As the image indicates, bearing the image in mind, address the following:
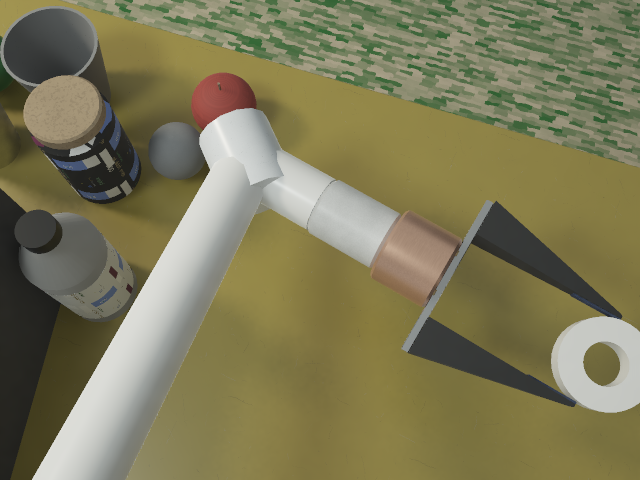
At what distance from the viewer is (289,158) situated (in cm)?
51.6

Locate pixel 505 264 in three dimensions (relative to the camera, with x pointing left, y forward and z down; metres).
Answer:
(-0.181, 0.644, 0.024)

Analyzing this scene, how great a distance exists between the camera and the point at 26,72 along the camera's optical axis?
0.65m

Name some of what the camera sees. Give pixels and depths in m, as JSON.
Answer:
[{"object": "cup", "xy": [53, 48], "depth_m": 0.674}]

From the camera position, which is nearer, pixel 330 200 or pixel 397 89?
pixel 330 200

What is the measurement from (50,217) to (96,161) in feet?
0.36

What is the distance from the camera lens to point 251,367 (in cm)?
60.9

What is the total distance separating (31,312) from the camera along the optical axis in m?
0.57

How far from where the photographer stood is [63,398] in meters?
0.60

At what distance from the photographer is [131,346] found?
0.40 meters

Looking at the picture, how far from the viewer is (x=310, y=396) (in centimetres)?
60.1

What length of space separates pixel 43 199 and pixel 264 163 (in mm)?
286

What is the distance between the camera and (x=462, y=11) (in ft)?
5.88

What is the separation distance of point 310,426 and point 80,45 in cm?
44.3

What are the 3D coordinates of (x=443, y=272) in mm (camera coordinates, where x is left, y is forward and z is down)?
(-89, 475, 23)

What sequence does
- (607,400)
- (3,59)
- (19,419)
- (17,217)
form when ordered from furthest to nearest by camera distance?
(3,59) > (19,419) > (17,217) > (607,400)

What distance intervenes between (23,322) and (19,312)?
0.044 feet

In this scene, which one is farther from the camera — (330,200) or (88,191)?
(88,191)
